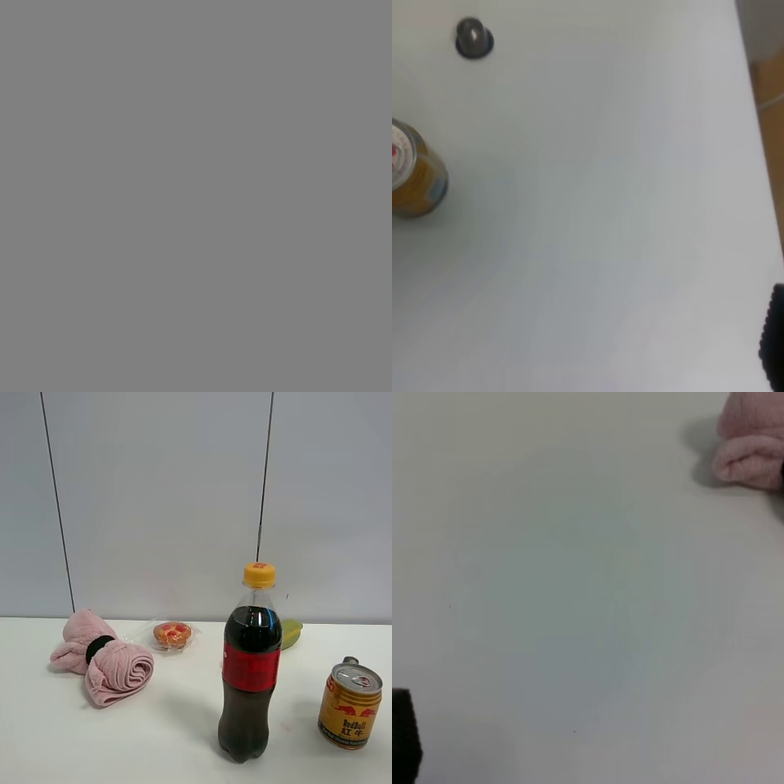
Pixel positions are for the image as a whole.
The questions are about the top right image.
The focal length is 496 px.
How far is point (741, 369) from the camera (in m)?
0.404
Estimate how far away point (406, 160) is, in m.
0.351
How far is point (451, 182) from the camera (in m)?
0.440
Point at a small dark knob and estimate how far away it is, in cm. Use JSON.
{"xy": [474, 37], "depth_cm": 44.7}
